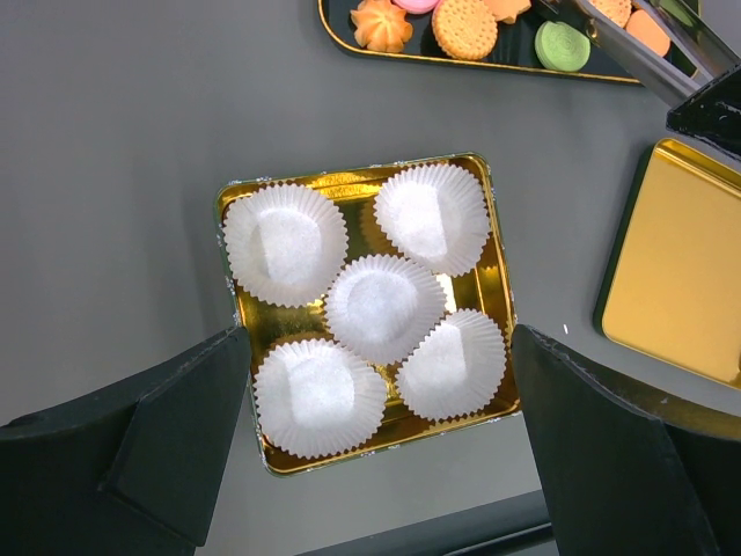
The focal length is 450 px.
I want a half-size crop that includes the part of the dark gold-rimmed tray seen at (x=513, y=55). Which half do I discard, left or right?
left
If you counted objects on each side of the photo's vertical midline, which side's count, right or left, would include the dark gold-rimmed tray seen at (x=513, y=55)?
right
